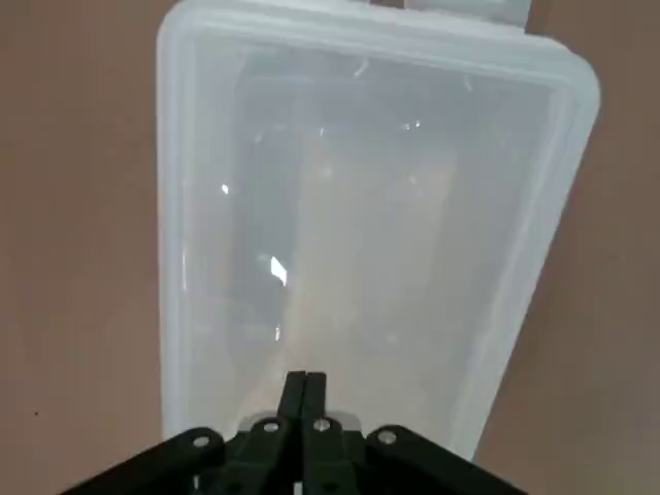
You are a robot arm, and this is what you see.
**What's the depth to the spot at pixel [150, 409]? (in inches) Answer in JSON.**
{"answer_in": 13.7}

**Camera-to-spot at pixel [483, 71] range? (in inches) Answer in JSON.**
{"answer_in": 5.6}

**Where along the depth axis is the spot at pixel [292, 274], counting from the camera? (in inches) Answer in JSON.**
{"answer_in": 11.0}

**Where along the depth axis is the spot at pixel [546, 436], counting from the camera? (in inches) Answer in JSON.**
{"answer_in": 13.1}

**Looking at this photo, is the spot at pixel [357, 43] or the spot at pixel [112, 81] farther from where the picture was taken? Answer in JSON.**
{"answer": "spot at pixel [112, 81]"}

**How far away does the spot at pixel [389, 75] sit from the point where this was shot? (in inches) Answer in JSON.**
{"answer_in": 9.1}

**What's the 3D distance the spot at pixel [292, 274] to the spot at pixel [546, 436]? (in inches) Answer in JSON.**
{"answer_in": 10.1}

